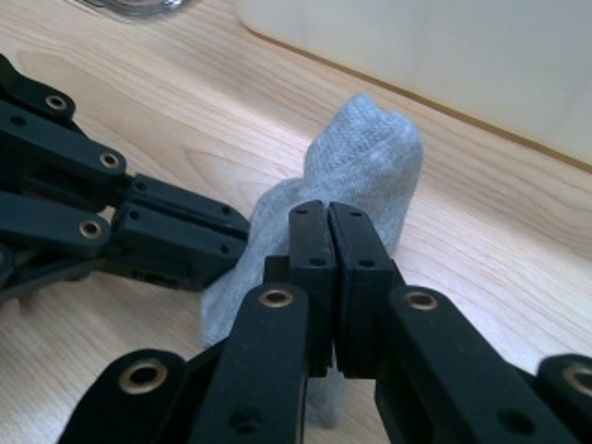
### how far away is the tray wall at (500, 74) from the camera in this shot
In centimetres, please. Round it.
15

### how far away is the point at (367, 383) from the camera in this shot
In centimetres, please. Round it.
12

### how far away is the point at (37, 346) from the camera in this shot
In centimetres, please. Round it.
13

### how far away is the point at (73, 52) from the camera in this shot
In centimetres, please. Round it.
21

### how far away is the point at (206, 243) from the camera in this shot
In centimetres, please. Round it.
11

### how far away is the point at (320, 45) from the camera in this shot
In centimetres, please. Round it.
19

